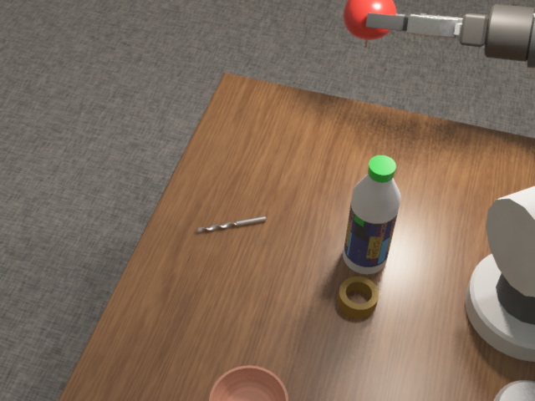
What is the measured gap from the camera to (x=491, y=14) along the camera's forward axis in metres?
1.023

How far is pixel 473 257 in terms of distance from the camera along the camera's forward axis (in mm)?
1008

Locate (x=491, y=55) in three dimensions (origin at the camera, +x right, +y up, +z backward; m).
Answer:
(0.298, 0.193, -1.044)

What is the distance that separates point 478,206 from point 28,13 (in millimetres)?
1692

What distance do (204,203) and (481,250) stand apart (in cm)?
37.1

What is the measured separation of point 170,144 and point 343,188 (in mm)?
974

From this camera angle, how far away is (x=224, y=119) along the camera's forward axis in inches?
45.87

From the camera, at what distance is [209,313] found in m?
0.948

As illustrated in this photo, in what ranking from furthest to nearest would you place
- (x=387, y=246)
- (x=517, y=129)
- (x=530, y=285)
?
(x=517, y=129)
(x=387, y=246)
(x=530, y=285)

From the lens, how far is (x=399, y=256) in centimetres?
100.8

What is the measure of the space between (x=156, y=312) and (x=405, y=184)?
388 millimetres

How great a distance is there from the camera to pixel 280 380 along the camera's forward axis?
34.05 inches

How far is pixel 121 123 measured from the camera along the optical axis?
2025 millimetres

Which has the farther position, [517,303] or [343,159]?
[343,159]

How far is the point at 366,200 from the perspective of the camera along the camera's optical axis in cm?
89.4

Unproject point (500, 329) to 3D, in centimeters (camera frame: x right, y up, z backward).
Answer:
(26.8, -14.9, -90.0)
